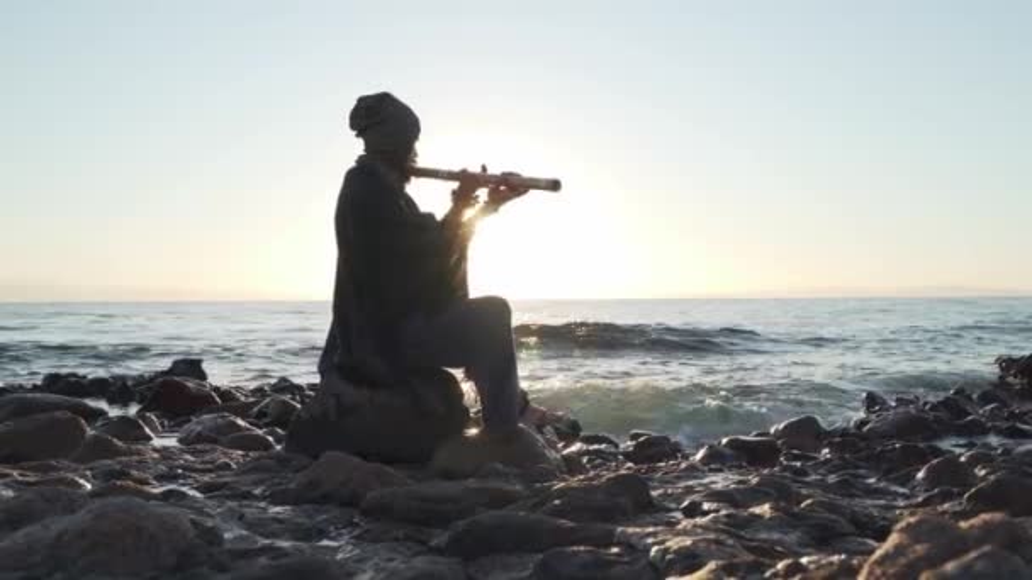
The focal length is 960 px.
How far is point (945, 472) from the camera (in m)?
5.594
